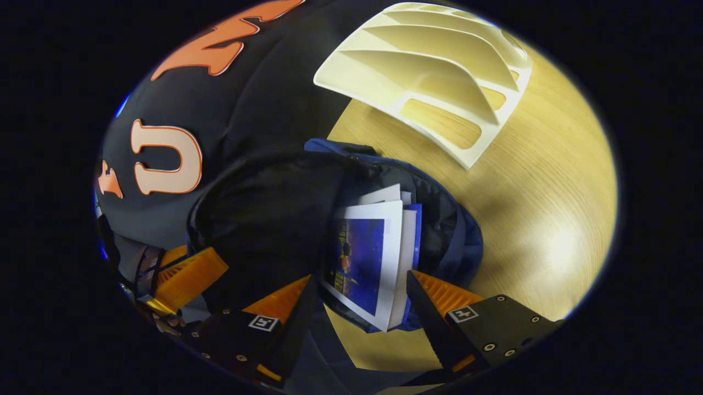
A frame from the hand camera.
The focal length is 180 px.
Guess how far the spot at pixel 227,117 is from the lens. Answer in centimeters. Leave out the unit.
30.4

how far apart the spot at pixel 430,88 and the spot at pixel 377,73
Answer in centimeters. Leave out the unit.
9.9

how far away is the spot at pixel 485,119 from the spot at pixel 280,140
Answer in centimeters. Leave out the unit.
48.6

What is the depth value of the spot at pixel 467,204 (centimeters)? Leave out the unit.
18.4

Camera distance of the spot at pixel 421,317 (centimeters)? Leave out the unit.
8.5

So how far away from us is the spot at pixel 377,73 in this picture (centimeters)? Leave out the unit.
23.3

